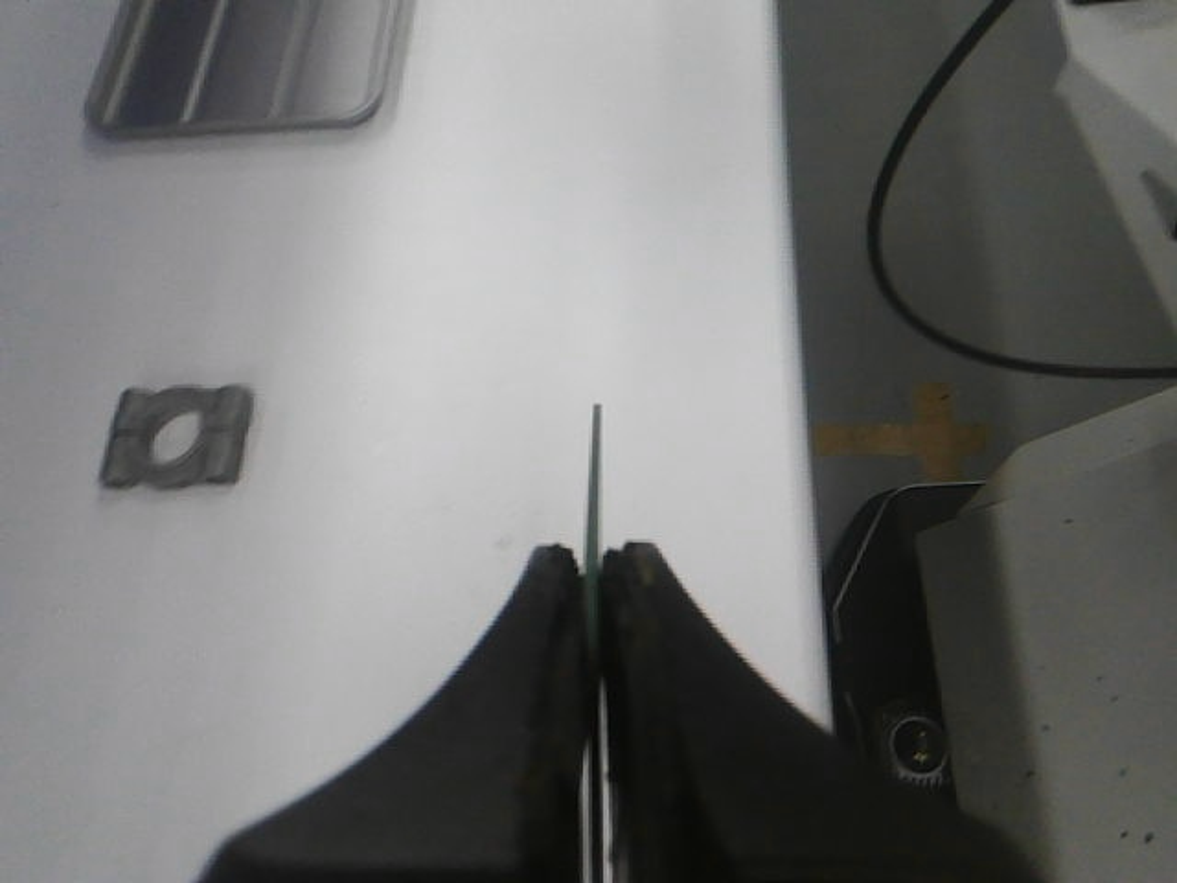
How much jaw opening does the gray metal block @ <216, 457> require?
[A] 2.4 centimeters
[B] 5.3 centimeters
[B]
